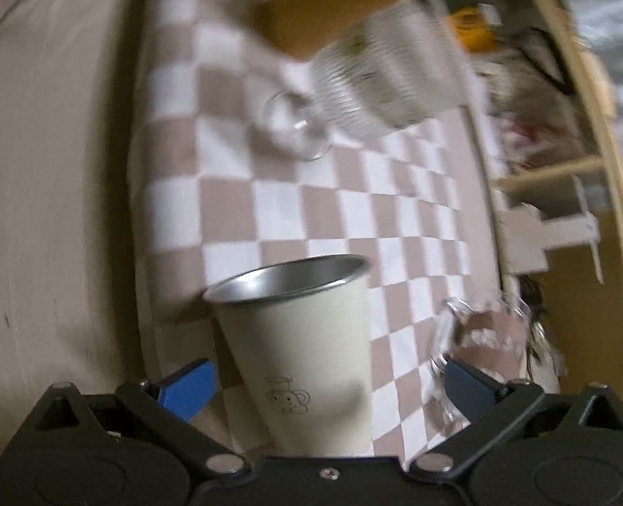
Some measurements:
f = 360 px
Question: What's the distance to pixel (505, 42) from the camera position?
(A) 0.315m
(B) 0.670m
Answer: (B)

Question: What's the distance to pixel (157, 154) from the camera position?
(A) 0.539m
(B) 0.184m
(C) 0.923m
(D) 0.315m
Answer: (B)

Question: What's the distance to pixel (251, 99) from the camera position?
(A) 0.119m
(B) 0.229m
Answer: (B)

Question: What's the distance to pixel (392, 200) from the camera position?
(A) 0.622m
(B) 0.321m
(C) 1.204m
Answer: (B)

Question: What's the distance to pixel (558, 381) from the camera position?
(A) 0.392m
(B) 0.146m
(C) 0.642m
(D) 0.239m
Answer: (C)

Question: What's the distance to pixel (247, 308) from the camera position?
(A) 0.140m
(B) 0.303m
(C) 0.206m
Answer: (A)

